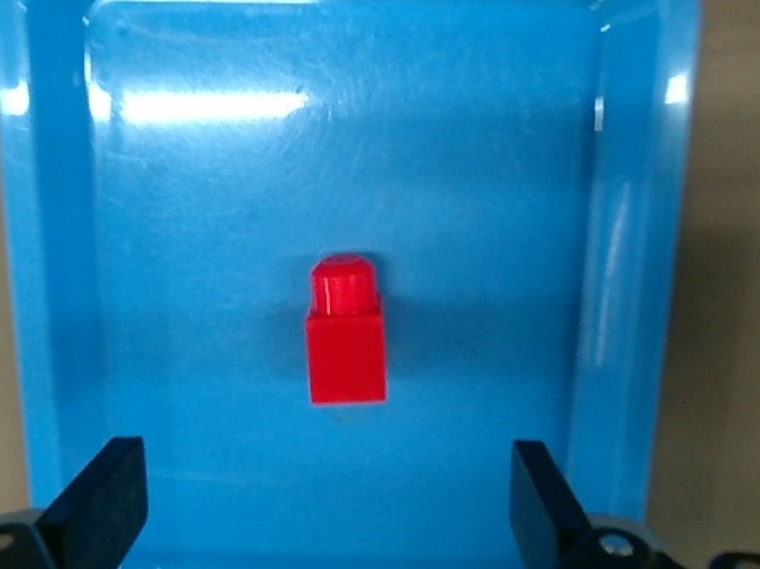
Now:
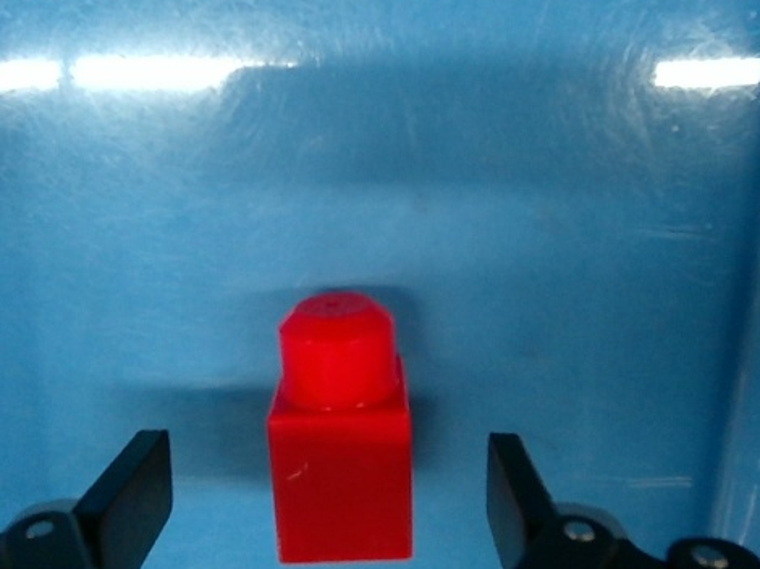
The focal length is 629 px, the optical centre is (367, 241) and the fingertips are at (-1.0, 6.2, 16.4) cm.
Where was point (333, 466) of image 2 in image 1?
[341, 346]
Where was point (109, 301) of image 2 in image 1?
[210, 263]
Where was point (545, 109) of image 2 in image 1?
[461, 148]
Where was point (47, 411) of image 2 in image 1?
[171, 331]
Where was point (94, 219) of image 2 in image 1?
[202, 214]
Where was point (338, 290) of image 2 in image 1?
[344, 253]
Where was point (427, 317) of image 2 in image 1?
[396, 270]
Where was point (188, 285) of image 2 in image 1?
[256, 253]
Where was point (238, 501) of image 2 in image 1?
[284, 387]
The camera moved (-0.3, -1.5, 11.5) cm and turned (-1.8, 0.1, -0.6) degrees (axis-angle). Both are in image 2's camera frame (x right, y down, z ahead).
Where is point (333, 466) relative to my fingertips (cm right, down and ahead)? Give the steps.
In image 1: (341, 346)
Lens distortion: small
Corrected for the turn = (341, 346) rotated by (1.8, -0.1, 0.6) degrees = (339, 326)
Disparity in y = 326 - 466 = -140 px
Pixels from centre = 326 - 241 = 85 px
Depth = (focal length * move down - pixels from centre * move ahead) / disparity = (629 * (-1.5) - 85 * 11.5) / (-140) = (-943.5 - 977.5) / (-140) = -1921 / (-140) = 13.7 cm
Right of the camera = (x - centre x) * depth / focal length = (333 - 367) * 13.7 / 629 = -0.7 cm
Down from the camera = (y - centre y) * depth / focal length = (466 - 241) * 13.7 / 629 = 4.9 cm
From the fingertips = (right, down, depth) - fingertips = (-0.7, 4.9, 13.7) - (-1.0, 6.2, 16.4) = (0.3, -1.3, -2.7) cm
Would the fingertips close on that exact spot? maybe
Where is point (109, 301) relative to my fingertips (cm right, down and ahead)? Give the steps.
In image 1: (210, 263)
Lens distortion: small
Corrected for the turn = (210, 263) rotated by (1.8, -0.1, 0.6) degrees = (209, 242)
Disparity in x = 209 - 109 = 100 px
Pixels from centre = 209 - 367 = -158 px
Depth = (focal length * move right - pixels from centre * move ahead) / disparity = (629 * (-0.3) - (-158) * 11.5) / 100 = (-188.7 - (-1817)) / 100 = 1628.3 / 100 = 16.3 cm
Right of the camera = (x - centre x) * depth / focal length = (109 - 367) * 16.3 / 629 = -6.7 cm
Down from the camera = (y - centre y) * depth / focal length = (301 - 241) * 16.3 / 629 = 1.6 cm
From the fingertips = (right, down, depth) - fingertips = (-6.7, 1.6, 16.3) - (-1.0, 6.2, 16.4) = (-5.7, -4.6, -0.1) cm
Would the fingertips close on that exact spot? no
